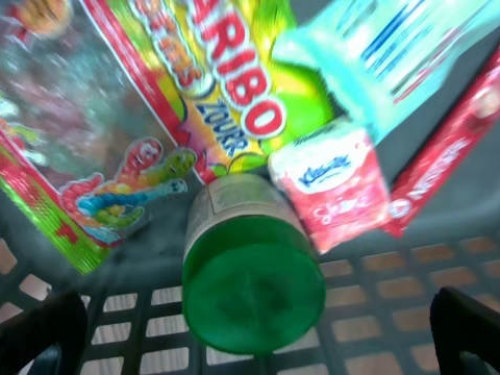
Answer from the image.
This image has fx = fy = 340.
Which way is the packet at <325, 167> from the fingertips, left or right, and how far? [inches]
Right 1.5 in.
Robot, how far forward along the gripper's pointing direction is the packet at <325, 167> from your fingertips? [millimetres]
Roughly 111 mm.
